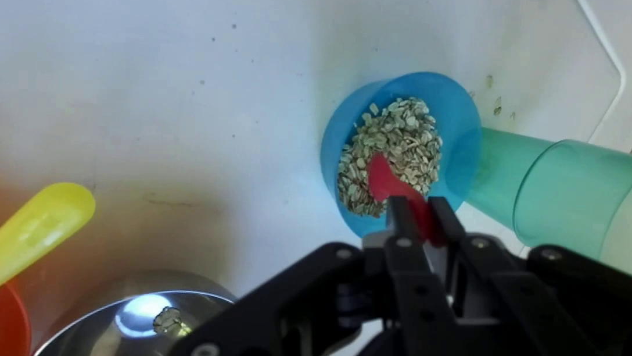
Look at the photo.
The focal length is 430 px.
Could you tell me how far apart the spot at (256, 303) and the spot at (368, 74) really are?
roughly 22.5 cm
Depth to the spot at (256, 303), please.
roughly 9.9 cm
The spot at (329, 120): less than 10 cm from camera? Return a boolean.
false
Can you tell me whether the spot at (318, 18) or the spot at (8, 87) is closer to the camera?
the spot at (8, 87)
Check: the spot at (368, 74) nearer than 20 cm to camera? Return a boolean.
false
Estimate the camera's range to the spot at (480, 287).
roughly 10.7 cm
